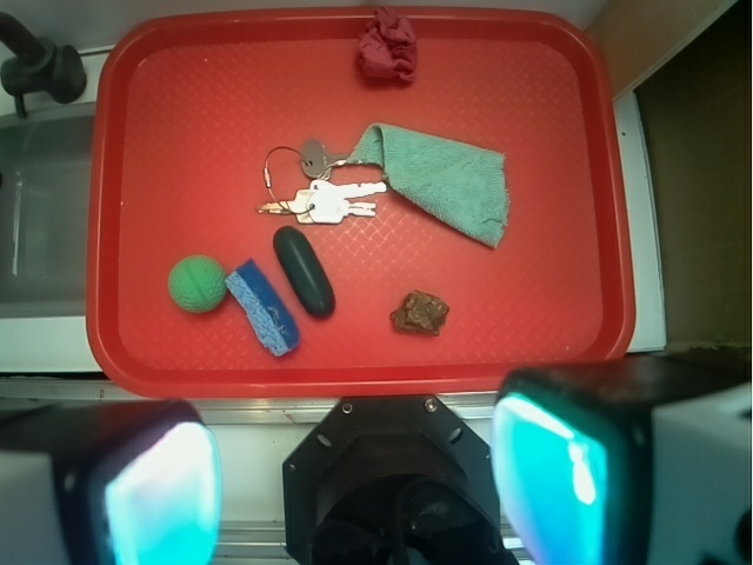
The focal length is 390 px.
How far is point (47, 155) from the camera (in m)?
0.297
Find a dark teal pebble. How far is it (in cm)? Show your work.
Location: (304, 271)
Edges: (282, 227), (326, 317)
Span in the image = √((326 − 282)² + (317 − 227)²) = 100 px
Physical span ≈ 7.1 cm
Depth = focal length × physical span ÷ span in the image = 390 × 7.1 ÷ 100 = 27.7 cm
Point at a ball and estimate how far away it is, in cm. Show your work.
Location: (197, 284)
Edges: (168, 284), (225, 284)
Span in the image = 225 − 168 = 57 px
Physical span ≈ 3.6 cm
Depth = focal length × physical span ÷ span in the image = 390 × 3.6 ÷ 57 = 24.6 cm
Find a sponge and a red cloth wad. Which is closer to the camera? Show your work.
Sponge: at (264, 307), depth ≈ 26.2 cm
Red cloth wad: at (387, 48), depth ≈ 29.1 cm
Comparison: 26.2 < 29.1
Answer: sponge
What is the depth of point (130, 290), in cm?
28.8
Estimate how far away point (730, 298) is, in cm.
24.9
